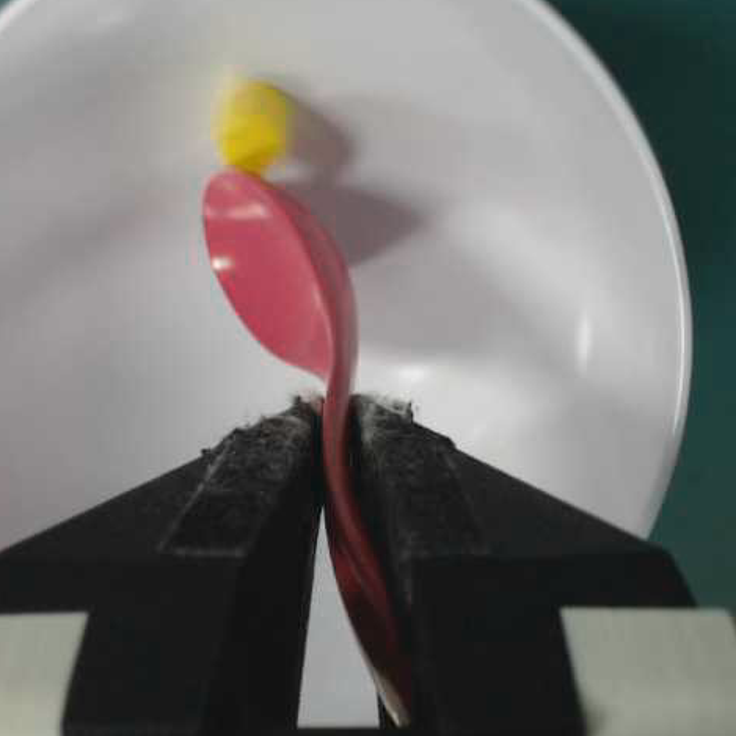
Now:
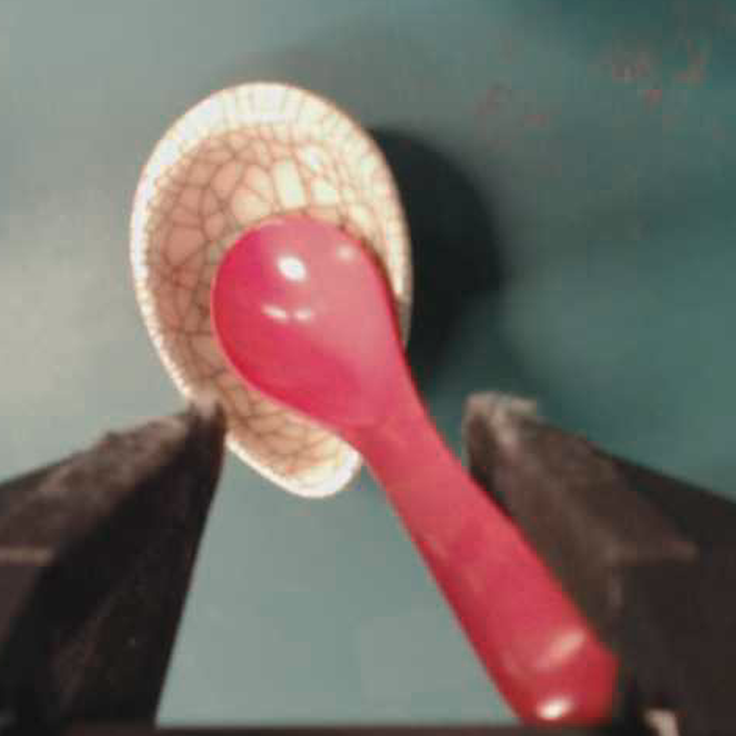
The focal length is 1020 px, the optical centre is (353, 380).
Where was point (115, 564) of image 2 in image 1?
on the gripper
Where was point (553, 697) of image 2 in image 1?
moved
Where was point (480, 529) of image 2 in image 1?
moved
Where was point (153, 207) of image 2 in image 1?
out of view
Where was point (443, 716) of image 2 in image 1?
out of view
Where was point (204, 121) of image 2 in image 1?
out of view
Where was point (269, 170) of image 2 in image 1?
out of view
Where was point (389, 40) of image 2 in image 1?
hidden
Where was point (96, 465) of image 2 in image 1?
on the gripper
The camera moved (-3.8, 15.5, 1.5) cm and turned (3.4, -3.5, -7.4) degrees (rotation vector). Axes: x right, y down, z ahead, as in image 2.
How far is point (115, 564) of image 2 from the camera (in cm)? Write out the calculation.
Match in image 1: it moves with the camera, so can't triangulate
Depth: about 11.0 cm
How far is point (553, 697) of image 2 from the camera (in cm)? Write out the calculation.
Match in image 1: it moved, so can't triangulate
Depth: about 10.0 cm
